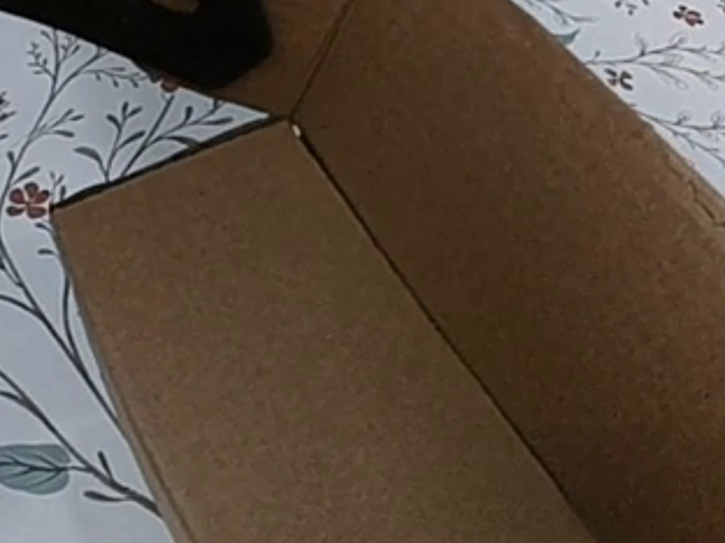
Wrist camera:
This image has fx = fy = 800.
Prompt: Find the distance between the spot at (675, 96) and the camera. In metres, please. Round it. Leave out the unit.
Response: 0.32

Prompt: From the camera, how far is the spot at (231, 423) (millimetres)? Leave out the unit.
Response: 116

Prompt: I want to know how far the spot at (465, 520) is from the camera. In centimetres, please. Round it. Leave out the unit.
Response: 11

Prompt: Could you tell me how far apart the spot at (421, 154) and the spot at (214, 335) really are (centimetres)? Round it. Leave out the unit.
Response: 4

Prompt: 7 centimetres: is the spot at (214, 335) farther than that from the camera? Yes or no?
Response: yes

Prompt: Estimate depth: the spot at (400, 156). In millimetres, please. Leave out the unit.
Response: 131

